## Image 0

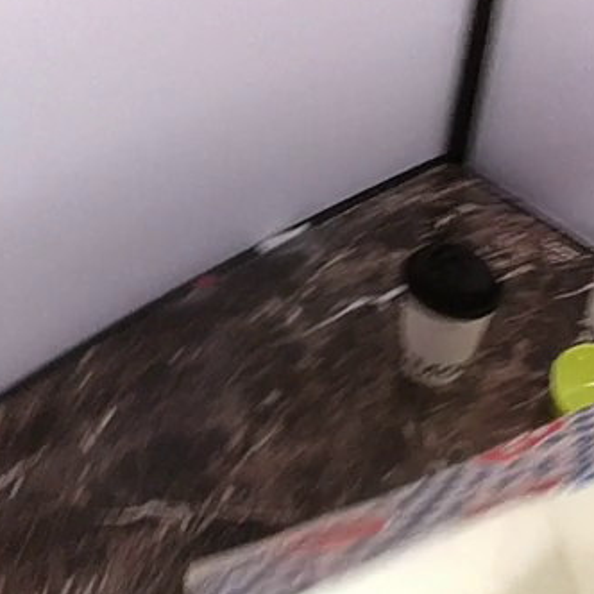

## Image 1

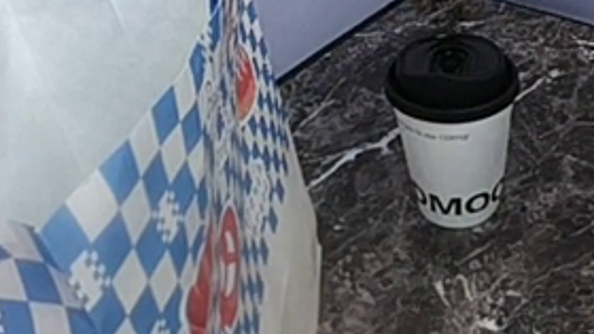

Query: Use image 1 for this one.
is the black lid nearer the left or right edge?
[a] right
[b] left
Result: [a] right
